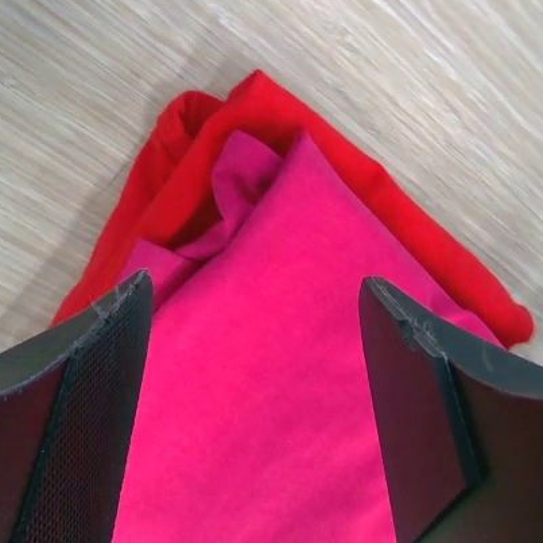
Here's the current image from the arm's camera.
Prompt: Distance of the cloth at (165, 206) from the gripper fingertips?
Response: About 98 mm.

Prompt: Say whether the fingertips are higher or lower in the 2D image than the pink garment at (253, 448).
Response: Higher.

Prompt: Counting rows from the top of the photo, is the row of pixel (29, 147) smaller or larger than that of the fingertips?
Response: Smaller.

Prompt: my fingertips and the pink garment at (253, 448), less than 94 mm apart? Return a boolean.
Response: False

